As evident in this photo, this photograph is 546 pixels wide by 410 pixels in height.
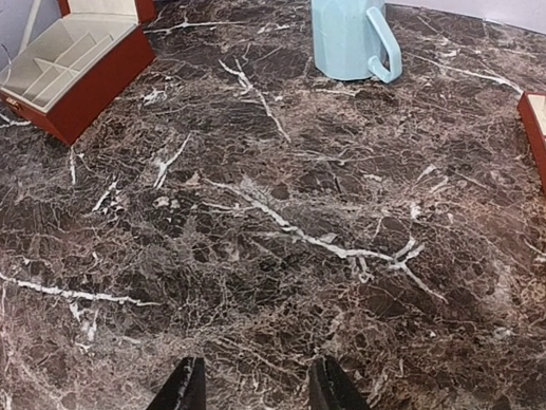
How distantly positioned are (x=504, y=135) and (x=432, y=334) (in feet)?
0.676

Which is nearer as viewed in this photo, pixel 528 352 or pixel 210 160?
pixel 528 352

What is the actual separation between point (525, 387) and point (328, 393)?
0.720ft

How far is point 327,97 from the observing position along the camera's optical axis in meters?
0.360

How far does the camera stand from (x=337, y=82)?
14.48 inches

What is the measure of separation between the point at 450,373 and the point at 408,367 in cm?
3.1

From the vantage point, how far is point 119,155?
36.9 centimetres

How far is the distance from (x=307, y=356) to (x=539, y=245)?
0.679ft

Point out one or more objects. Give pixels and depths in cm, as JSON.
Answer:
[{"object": "bench", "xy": [246, 200], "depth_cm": 31.2}]

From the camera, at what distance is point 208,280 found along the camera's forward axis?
0.918 ft

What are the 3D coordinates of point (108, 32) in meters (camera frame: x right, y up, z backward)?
(-0.242, 0.254, -0.454)

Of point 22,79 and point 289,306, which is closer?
point 289,306

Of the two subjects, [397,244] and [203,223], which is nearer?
[397,244]

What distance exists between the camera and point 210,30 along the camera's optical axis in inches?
18.40

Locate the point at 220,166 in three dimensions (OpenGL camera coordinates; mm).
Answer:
(-50, 36, -336)

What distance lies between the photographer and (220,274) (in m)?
0.281

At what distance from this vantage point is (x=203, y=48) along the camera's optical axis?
445mm

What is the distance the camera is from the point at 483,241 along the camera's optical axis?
10.07 inches
